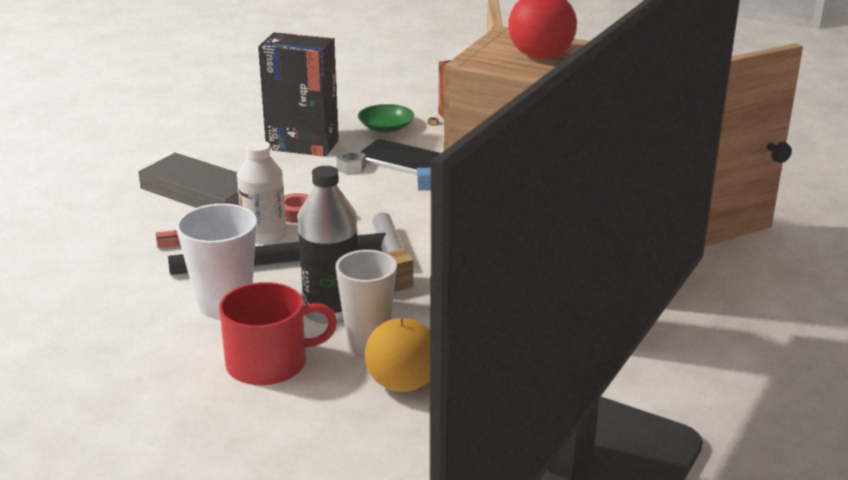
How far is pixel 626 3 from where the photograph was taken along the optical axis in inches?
92.69

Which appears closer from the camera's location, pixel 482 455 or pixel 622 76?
pixel 482 455

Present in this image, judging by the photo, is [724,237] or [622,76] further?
[724,237]

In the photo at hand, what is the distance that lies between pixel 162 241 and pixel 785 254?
2.642ft

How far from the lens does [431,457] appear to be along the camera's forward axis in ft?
2.516

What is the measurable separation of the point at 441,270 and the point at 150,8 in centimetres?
179.9

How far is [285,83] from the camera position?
168.0 cm

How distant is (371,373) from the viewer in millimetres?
1206

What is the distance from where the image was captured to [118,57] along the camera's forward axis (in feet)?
6.841

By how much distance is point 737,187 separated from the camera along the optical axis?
1.465m

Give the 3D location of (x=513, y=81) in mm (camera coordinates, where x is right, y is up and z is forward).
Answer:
(103, 182, 1310)

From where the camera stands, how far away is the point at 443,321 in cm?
71.1

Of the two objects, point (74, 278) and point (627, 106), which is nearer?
point (627, 106)

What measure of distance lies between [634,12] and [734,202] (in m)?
0.652

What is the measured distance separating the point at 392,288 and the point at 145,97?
85.7 centimetres

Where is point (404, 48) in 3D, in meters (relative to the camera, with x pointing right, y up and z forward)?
(-0.036, 0.357, 2.126)

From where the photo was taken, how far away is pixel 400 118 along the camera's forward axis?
1.833m
